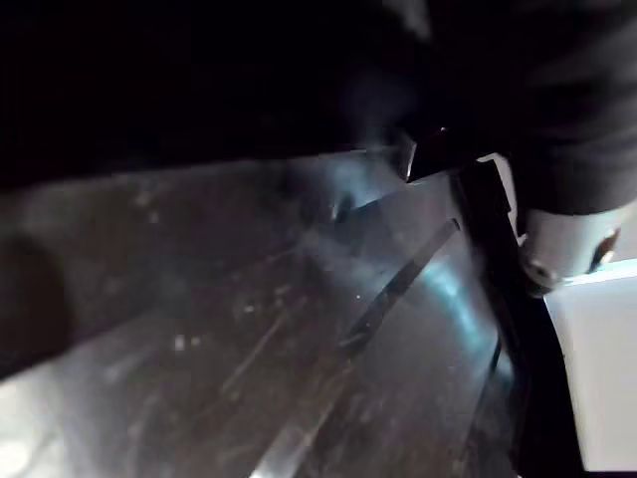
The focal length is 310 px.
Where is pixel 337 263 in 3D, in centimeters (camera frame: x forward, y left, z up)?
(7.1, -0.3, -0.1)

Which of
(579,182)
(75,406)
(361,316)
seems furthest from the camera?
(361,316)

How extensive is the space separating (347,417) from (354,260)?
0.116ft

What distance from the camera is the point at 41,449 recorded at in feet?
0.097

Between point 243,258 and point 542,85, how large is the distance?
0.050 metres

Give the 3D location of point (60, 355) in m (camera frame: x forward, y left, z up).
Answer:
(0.033, 0.028, -0.010)

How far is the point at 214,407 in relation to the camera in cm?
4.3

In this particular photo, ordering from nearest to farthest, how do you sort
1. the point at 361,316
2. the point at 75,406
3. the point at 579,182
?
the point at 75,406
the point at 579,182
the point at 361,316

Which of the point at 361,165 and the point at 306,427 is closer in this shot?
the point at 306,427

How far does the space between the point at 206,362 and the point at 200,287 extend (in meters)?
0.011

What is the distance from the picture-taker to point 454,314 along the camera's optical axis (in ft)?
0.410

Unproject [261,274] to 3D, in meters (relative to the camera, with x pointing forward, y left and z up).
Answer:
(0.053, 0.011, -0.003)

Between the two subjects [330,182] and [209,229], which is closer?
[209,229]

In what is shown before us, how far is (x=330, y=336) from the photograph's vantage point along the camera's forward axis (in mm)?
64

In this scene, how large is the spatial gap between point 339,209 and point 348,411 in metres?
0.044

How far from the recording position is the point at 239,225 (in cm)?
5.1

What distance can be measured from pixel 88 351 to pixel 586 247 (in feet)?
0.274

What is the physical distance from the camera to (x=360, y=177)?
9.6 centimetres

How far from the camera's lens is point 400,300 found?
0.289 ft

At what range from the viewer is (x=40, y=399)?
0.100 feet

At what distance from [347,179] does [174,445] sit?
61 mm

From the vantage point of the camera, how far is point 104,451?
0.033 metres

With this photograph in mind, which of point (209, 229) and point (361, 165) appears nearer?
point (209, 229)
